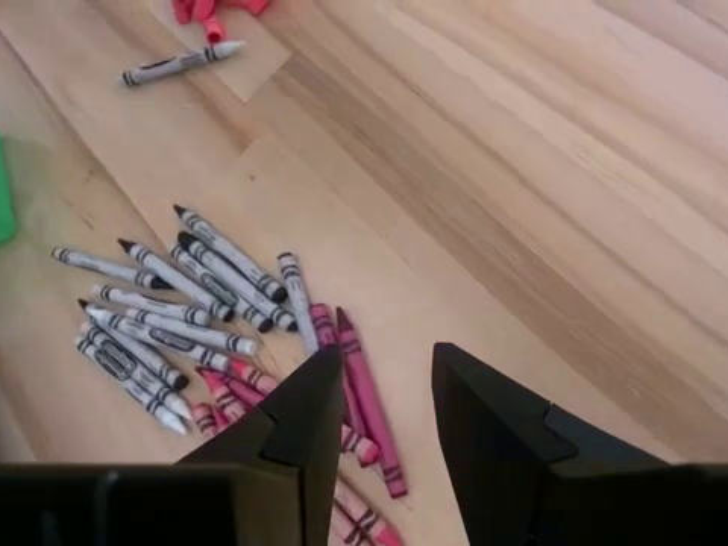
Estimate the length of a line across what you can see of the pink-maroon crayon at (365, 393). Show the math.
True size ≈ 9.1 cm
Endpoints: (337, 308), (400, 495)
Apparent size = √((400 - 337)² + (495 - 308)²) = 197 px
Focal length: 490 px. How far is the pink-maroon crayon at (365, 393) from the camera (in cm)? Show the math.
Distance from the camera = focal length · true size / apparent size = 490 · 9.1 / 197 = 22.6 cm
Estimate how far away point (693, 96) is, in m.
0.228
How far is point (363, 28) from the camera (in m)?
0.287
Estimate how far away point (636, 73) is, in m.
0.237
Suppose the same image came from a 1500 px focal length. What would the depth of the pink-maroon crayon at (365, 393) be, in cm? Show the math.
Distance from the camera = focal length · true size / apparent size = 1500 · 9.1 / 197 = 69.3 cm
